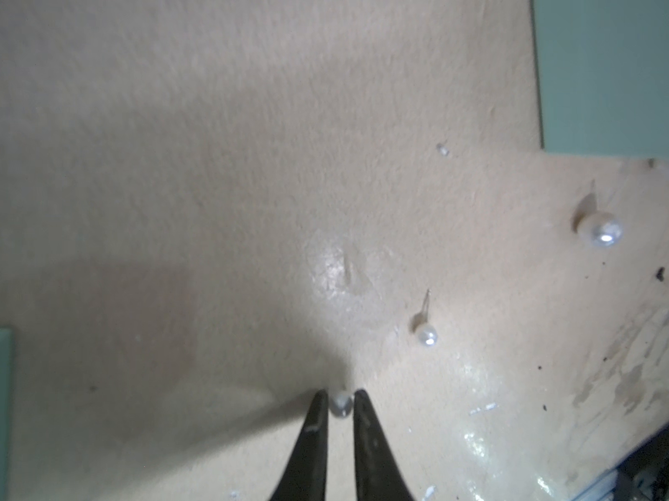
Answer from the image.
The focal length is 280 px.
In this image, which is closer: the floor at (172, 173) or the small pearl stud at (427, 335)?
floor

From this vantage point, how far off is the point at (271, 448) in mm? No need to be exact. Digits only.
97

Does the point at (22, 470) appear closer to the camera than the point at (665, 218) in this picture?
yep

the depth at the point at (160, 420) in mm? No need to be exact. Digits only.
81

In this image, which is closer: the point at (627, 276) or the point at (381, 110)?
point at (381, 110)

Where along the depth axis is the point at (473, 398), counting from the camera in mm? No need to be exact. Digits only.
125

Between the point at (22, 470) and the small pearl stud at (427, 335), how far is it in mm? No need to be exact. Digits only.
114

